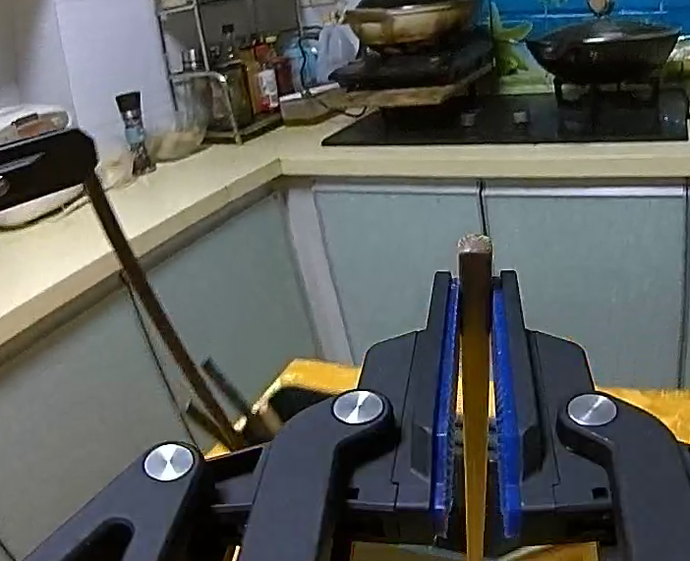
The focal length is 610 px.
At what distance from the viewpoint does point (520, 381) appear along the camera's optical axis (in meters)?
0.088

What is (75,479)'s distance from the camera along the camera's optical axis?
87.5cm

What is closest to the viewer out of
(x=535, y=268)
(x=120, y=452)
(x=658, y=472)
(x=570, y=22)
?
(x=658, y=472)

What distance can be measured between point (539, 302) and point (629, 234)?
227 millimetres

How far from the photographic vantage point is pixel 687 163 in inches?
32.98

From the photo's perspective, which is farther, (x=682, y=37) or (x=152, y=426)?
(x=682, y=37)

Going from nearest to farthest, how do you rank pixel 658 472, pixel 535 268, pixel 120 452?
pixel 658 472, pixel 120 452, pixel 535 268

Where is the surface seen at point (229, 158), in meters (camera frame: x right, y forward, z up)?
(-0.262, 1.320, 0.260)

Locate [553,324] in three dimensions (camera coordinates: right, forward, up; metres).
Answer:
(0.394, 1.116, -0.093)

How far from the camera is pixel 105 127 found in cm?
130.7

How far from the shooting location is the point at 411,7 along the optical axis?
1.146 meters

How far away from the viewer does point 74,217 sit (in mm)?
1113

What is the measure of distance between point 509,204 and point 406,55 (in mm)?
416

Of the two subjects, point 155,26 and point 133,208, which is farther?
point 155,26

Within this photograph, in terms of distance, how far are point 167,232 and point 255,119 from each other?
0.598 meters

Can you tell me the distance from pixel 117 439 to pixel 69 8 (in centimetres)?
90.0

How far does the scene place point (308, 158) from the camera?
120.6cm

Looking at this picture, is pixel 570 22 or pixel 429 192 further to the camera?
pixel 570 22

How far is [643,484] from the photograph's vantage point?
64 mm

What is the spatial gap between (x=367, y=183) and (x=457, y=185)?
0.189 meters

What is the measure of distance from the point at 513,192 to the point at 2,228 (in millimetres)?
1020

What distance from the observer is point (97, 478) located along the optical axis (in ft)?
3.005

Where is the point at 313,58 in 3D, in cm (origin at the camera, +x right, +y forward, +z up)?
(-10.0, 157.8, 59.6)
